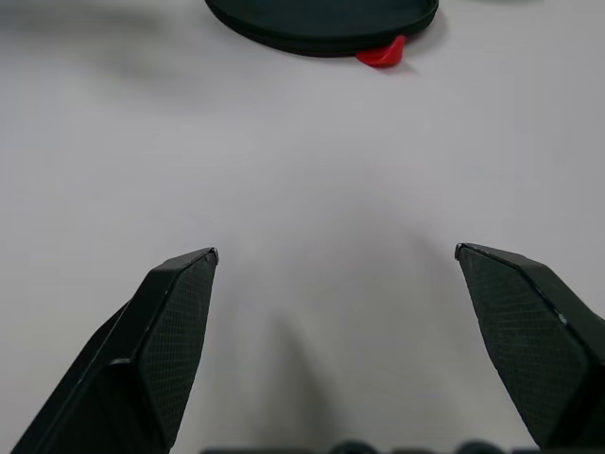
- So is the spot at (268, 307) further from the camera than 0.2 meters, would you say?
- no
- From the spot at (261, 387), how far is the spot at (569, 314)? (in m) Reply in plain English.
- Around 0.098 meters.
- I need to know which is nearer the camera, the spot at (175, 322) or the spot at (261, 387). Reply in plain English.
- The closer one is the spot at (175, 322).
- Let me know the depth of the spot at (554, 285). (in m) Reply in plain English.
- Roughly 0.071 meters.
